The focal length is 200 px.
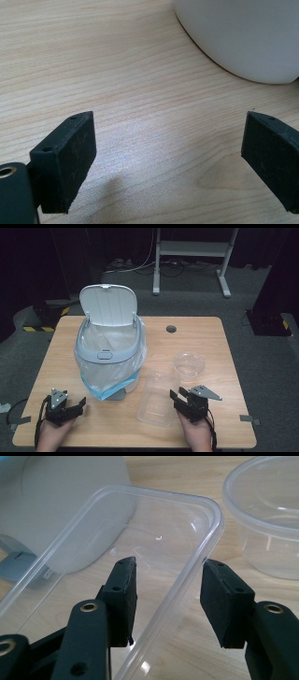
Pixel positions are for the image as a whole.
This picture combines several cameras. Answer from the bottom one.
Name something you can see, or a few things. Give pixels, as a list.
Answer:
- round clear tub (293, 517)
- clear rectangular container (109, 562)

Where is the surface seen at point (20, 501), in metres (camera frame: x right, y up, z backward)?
(-0.110, 0.057, -0.174)

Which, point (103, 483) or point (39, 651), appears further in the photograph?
point (103, 483)

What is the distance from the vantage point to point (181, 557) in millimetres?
222

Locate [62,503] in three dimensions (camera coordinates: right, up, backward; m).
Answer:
(-0.084, 0.062, -0.198)

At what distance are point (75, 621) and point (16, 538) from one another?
17.8 cm

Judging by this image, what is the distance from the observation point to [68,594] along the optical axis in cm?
22.5

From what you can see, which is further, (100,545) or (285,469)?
(100,545)

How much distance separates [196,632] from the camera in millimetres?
164

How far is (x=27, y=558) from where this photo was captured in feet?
0.813

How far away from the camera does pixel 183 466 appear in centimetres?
36.5

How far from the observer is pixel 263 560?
191 millimetres

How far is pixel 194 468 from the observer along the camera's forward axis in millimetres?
348

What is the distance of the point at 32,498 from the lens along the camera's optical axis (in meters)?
0.177

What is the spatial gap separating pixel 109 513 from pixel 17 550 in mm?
130

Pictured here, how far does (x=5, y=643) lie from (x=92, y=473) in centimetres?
20.1

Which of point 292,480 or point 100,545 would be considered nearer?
point 292,480

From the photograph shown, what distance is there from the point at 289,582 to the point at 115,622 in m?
0.163
